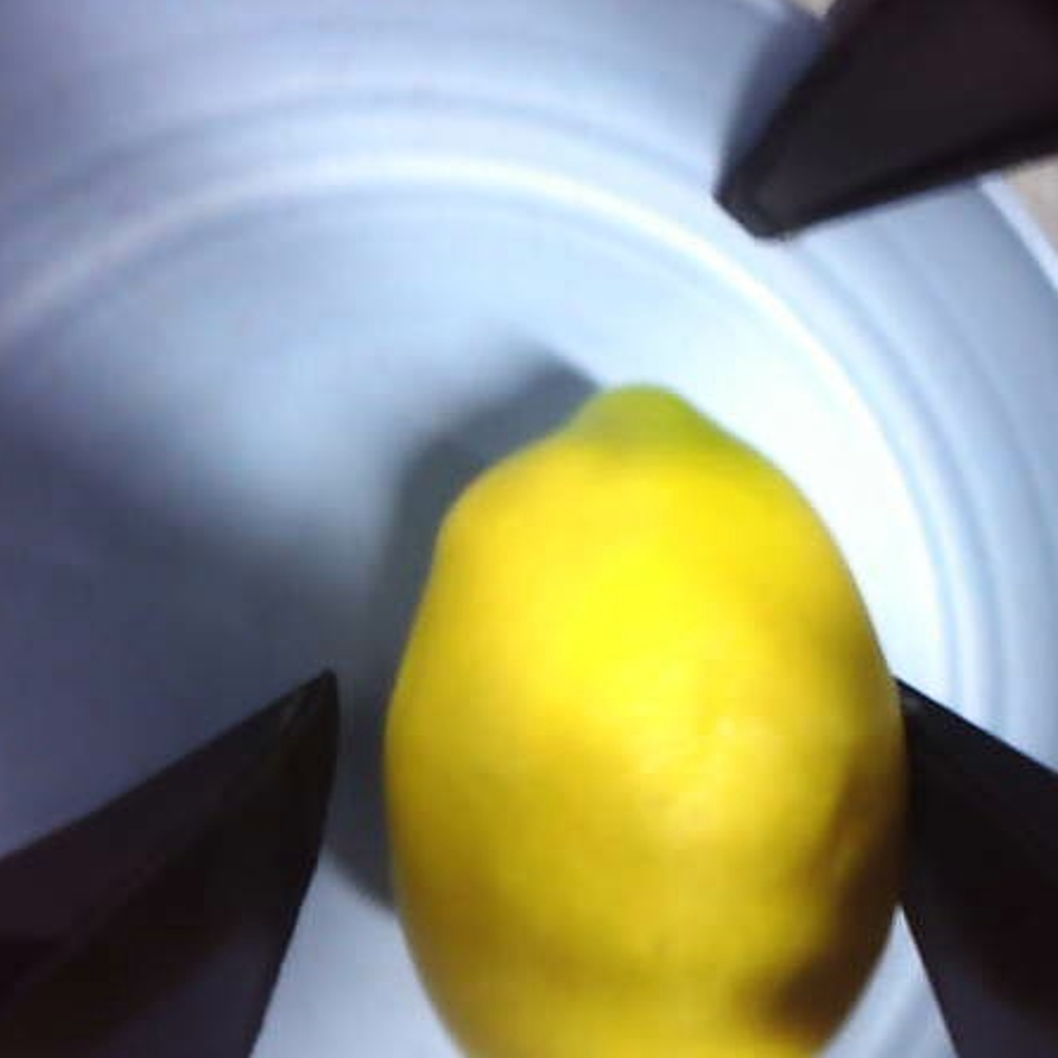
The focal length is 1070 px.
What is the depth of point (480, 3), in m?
0.137
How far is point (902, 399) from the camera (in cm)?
17.3
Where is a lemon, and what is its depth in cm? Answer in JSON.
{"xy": [644, 755], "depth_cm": 9.2}
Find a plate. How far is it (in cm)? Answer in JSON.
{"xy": [238, 228], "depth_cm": 15.1}
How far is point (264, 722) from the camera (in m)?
0.115
